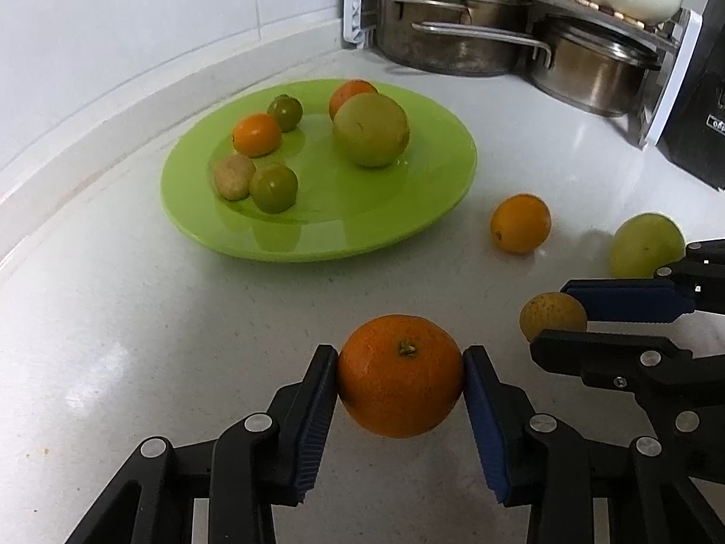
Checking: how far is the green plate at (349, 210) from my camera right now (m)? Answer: 0.212
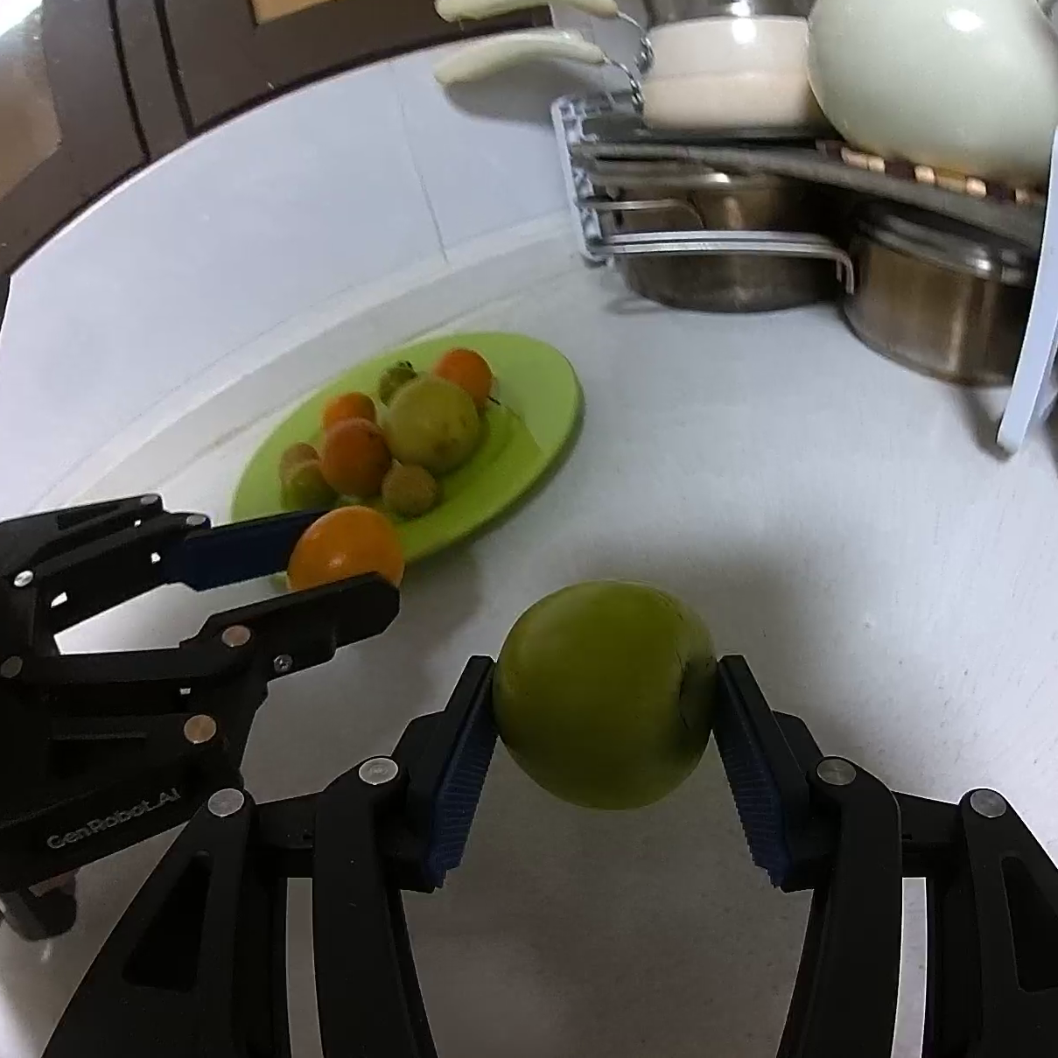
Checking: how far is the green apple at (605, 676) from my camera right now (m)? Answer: 0.092
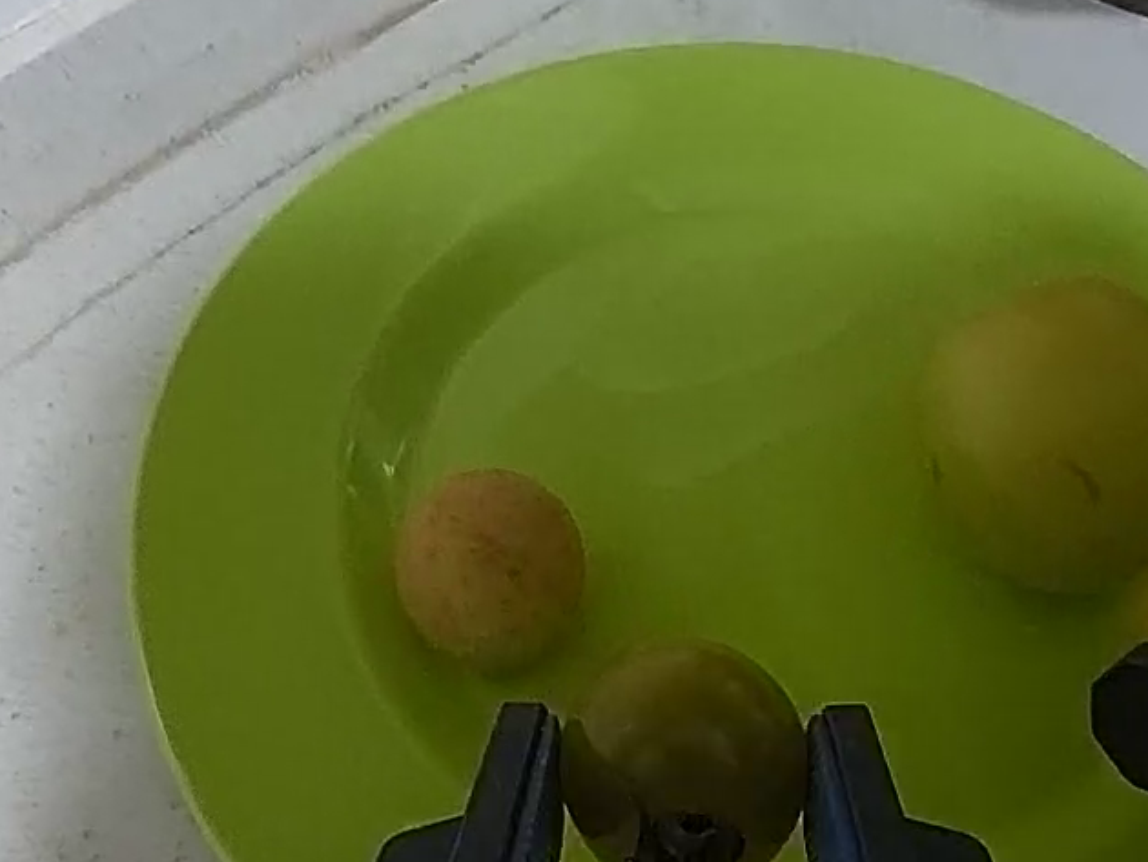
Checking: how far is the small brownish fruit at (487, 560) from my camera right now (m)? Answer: 0.153
